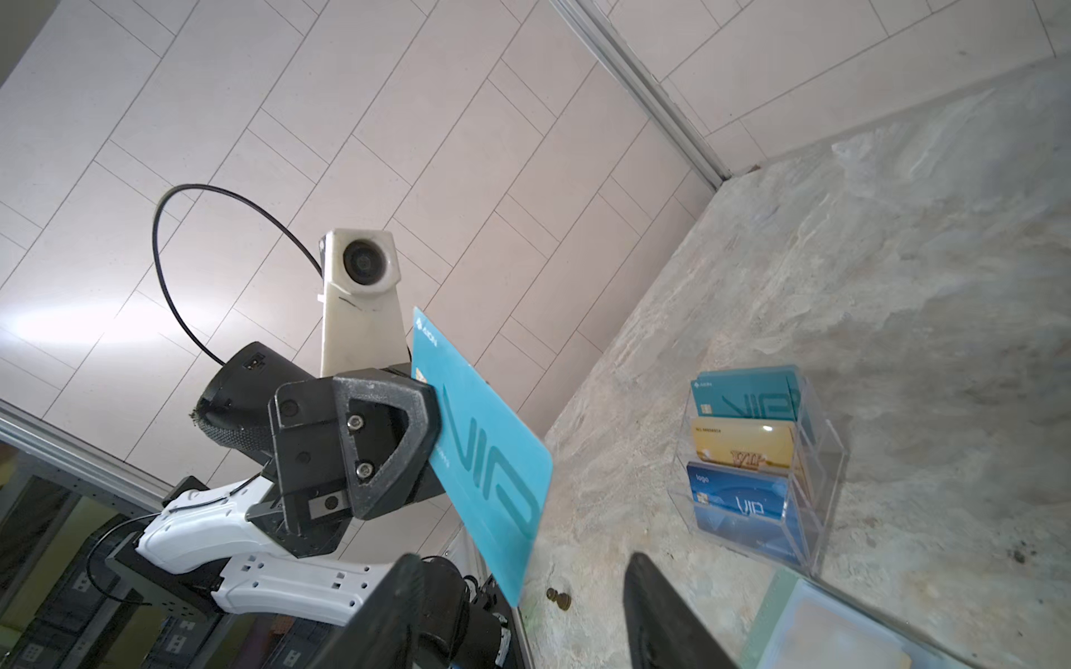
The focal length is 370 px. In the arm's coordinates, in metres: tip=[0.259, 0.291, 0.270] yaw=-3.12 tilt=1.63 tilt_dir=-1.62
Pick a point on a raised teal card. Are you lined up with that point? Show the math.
Raised teal card: pixel (486, 464)
Where the gripper would land if lowered vertically: (515, 578)
Error right in the picture ≈ 0.006 m (as if seen from straight overhead; perspective puts the point's pixel left of the landing spot)
Error up in the picture ≈ 0.022 m
Picture right, in the arm's axes = (cos(yaw), sin(yaw)) = (cos(-3.12), sin(-3.12)) = (-1.000, -0.022)
Picture up, in the arm's axes = (-sin(yaw), cos(yaw)) = (0.022, -1.000)
Move = error right × picture right + error up × picture up = 0.006 × (-1.000, -0.022) + 0.022 × (0.022, -1.000) = (-0.006, -0.022) m
Goal = tip + move = (0.259, 0.291) + (-0.006, -0.022) = (0.253, 0.269) m
Distance to move = √((-0.006)² + (-0.022)²) = 0.023 m
Lined up (within 0.02 m)? 0.023 ≥ 0.02, so no
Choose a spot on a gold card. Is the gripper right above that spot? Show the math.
Gold card: pixel (743, 447)
Where the gripper would land if lowered vertically: (515, 578)
Error right in the picture ≈ 0.052 m
Error up in the picture ≈ 0.185 m
Picture right, in the arm's axes = (cos(yaw), sin(yaw)) = (cos(-3.12), sin(-3.12)) = (-1.000, -0.022)
Picture up, in the arm's axes = (-sin(yaw), cos(yaw)) = (0.022, -1.000)
Move = error right × picture right + error up × picture up = 0.052 × (-1.000, -0.022) + 0.185 × (0.022, -1.000) = (-0.048, -0.186) m
Goal = tip + move = (0.259, 0.291) + (-0.048, -0.186) = (0.211, 0.105) m
Distance to move = √((-0.048)² + (-0.186)²) = 0.192 m
Lined up (within 0.02 m)? 0.192 ≥ 0.02, so no
